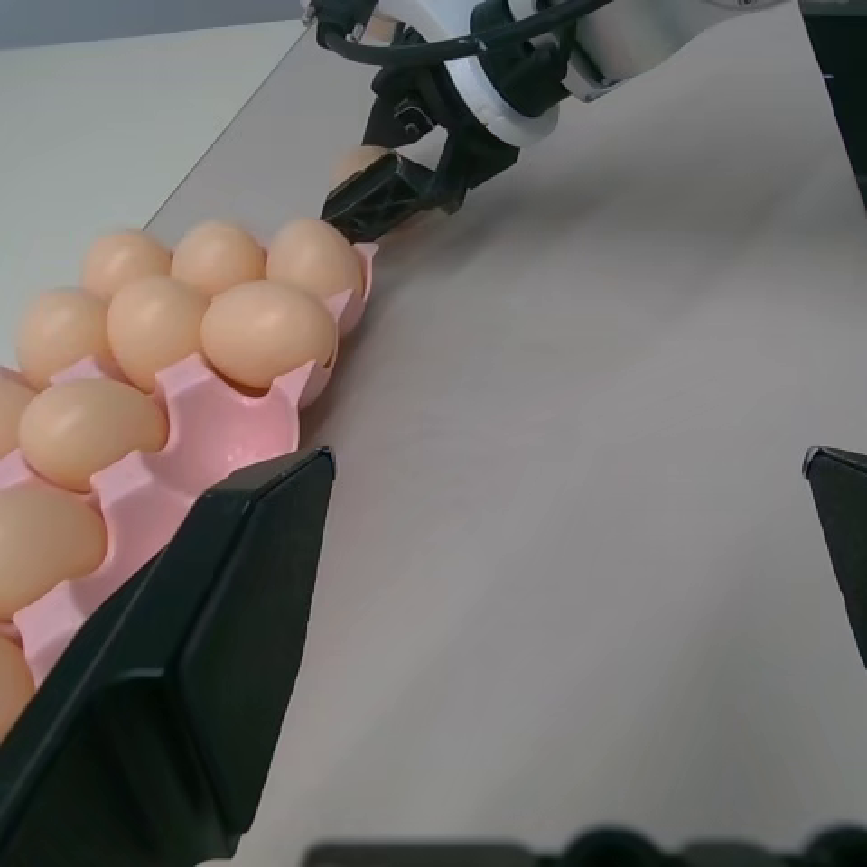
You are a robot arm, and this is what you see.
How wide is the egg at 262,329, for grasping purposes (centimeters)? It measures about 4.6 cm.
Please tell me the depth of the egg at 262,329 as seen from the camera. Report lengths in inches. 9.8 in.
